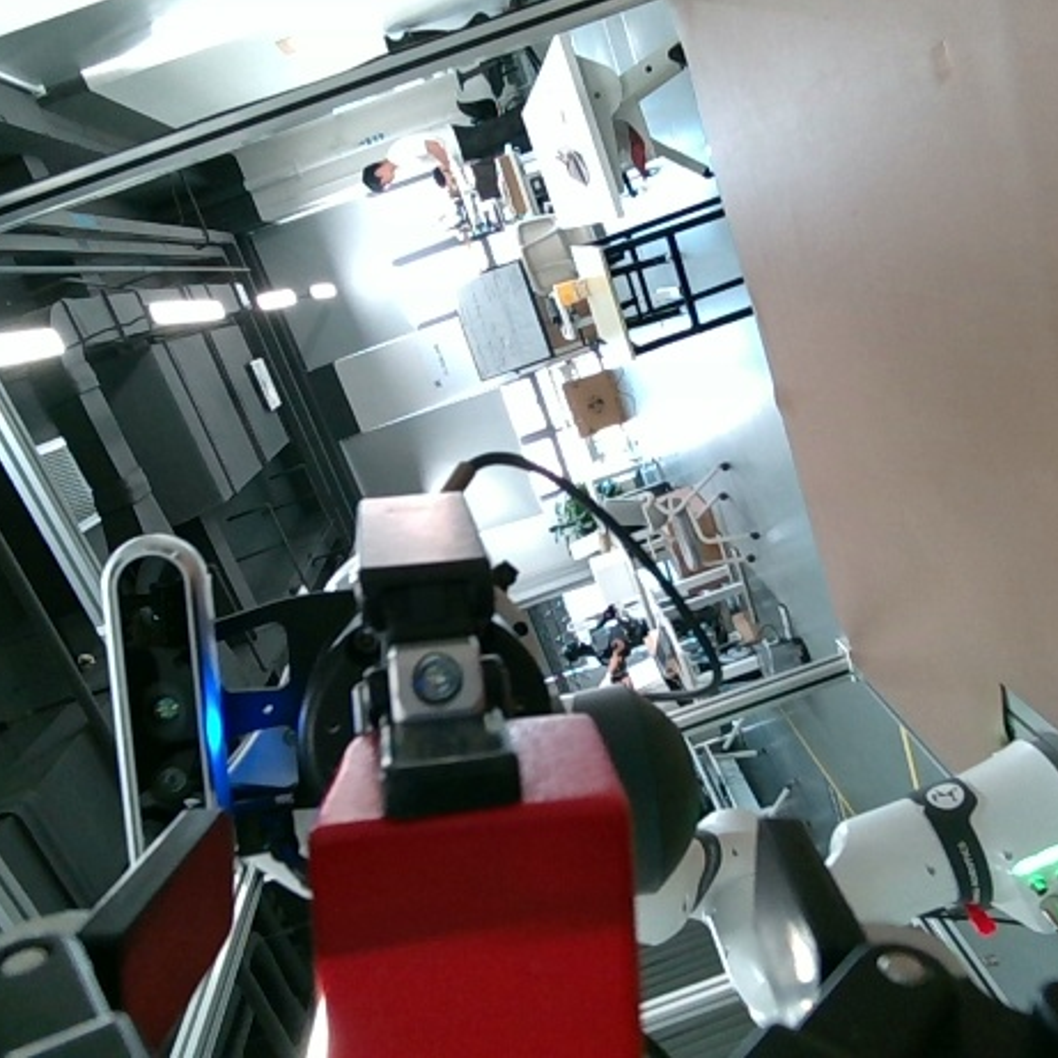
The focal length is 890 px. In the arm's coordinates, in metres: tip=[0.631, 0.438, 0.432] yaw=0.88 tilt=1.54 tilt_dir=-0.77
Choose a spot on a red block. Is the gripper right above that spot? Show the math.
Red block: at (476, 937)
Going straight down, the gripper lands: right of the picture
Offset right in the picture ≈ 0.004 m
Offset up in the picture ≈ 0.029 m
Picture right, in the arm's axes = (cos(yaw), sin(yaw)) = (cos(0.88), sin(0.88)) = (0.637, 0.771)
Picture up, in the arm's axes = (-sin(yaw), cos(yaw)) = (-0.771, 0.637)
Move = offset right × picture right + offset up × picture up = 0.004 × (0.637, 0.771) + 0.029 × (-0.771, 0.637) = (-0.020, 0.022) m
Goal = tip + move = (0.631, 0.438) + (-0.020, 0.022) = (0.611, 0.460) m
Length of the move = √((-0.020)² + 0.022²) = 0.030 m
Lined up (within 0.02 m)? 0.030 ≥ 0.02, so no
